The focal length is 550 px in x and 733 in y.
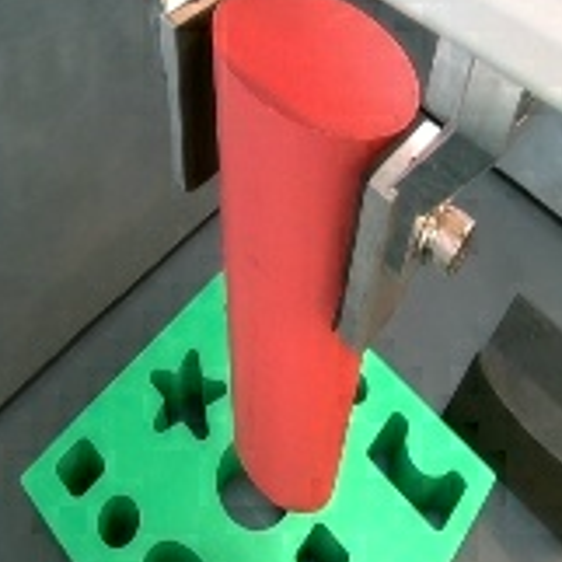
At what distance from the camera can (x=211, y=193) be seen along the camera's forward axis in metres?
0.53

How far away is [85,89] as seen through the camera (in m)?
0.44

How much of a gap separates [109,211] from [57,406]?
0.13 meters

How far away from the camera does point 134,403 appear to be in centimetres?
37.4

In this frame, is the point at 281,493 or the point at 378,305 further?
the point at 281,493

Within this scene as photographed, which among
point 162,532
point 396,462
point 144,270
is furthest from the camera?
point 144,270

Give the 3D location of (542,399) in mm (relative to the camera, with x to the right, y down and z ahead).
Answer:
(207, 71, 441)

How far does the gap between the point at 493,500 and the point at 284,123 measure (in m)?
0.37

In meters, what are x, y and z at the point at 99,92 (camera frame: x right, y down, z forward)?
(-0.149, -0.116, 0.450)

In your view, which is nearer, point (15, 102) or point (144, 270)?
point (15, 102)

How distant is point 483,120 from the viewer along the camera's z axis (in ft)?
0.34

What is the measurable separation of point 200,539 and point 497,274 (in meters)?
0.35

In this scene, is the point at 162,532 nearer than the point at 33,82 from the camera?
Yes

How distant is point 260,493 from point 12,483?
18.5 cm

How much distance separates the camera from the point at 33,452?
1.309 ft

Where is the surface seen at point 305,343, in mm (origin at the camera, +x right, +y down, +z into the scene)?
(7, 14, 163)

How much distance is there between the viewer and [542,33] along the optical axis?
0.07 meters

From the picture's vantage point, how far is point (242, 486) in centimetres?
40.2

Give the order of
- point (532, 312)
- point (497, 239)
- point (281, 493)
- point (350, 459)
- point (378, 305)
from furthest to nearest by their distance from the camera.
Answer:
point (497, 239) → point (532, 312) → point (350, 459) → point (281, 493) → point (378, 305)

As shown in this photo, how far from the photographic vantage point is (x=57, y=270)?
17.10 inches

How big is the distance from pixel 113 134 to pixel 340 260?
0.36 m

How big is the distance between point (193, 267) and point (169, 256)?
0.98 inches

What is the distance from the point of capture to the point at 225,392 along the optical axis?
0.40 meters
